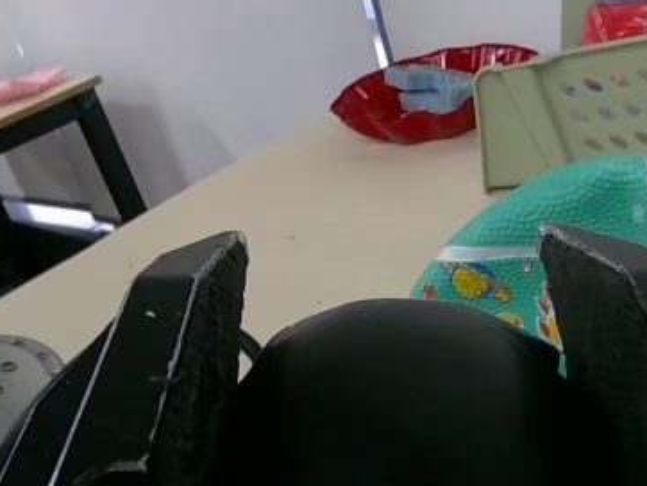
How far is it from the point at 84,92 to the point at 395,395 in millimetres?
1517

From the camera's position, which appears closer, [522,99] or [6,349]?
[6,349]

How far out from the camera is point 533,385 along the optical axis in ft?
0.261

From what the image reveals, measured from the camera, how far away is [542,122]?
1.698ft

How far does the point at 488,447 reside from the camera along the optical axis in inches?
2.78

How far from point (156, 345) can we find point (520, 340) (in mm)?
45

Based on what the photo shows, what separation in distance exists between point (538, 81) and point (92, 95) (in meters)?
1.184

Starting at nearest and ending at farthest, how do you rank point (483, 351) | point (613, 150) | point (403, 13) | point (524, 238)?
1. point (483, 351)
2. point (524, 238)
3. point (613, 150)
4. point (403, 13)

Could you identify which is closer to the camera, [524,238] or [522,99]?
[524,238]

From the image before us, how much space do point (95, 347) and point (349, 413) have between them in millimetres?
27

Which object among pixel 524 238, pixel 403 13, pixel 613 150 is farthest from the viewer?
pixel 403 13

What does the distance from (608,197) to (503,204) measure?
43mm

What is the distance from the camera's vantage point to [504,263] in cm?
25.3

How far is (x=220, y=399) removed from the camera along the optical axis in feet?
0.260

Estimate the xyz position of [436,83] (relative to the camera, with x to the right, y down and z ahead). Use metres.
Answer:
(0.127, -0.180, 0.777)

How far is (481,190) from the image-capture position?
1.947 ft

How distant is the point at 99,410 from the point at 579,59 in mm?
491

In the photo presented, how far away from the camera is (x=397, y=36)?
39.69 inches

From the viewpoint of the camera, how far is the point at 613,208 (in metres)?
0.225

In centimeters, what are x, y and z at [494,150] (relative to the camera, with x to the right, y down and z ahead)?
(13.6, -7.4, 55.6)

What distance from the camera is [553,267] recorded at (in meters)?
0.093

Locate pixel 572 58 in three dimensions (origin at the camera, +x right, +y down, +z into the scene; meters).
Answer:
(0.176, -0.131, 0.487)
